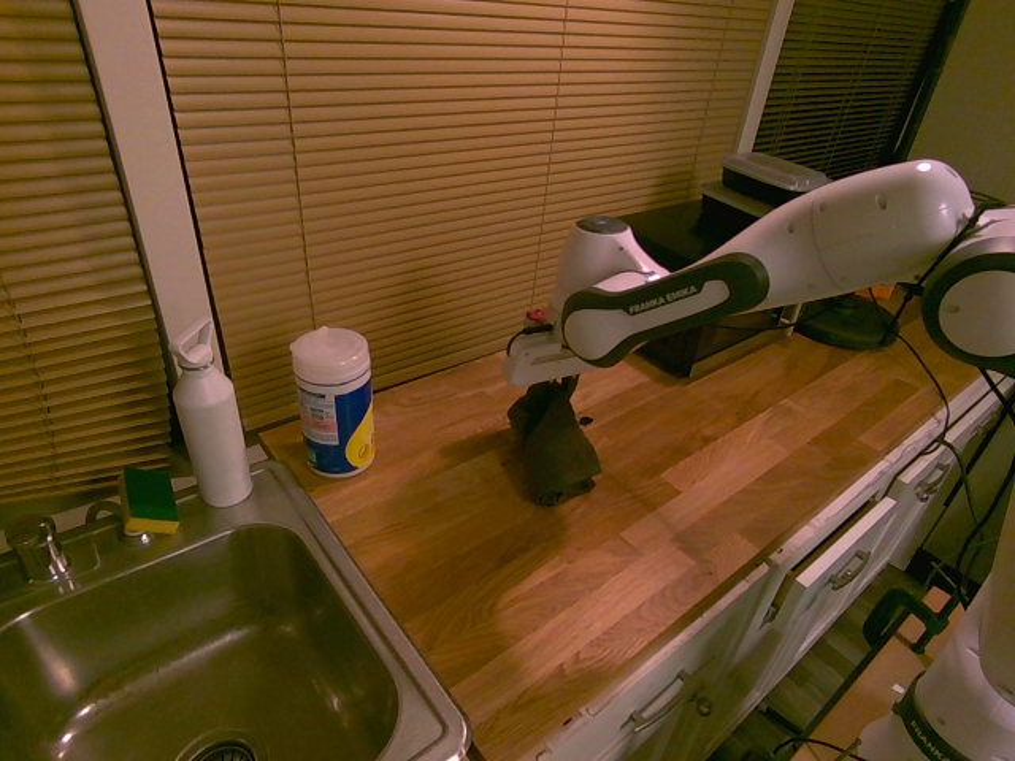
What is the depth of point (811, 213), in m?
0.603
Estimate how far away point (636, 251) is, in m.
0.802
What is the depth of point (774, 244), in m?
0.619
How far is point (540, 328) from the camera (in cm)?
89.4
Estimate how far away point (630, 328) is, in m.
0.715
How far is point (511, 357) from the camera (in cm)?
91.2
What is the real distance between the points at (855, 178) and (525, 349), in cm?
44.7
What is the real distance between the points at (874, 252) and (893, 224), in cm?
2.9
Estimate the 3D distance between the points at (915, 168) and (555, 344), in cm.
47.7
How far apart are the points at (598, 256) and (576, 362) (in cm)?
19.8
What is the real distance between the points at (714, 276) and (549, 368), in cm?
34.0
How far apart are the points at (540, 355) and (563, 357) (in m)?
0.045
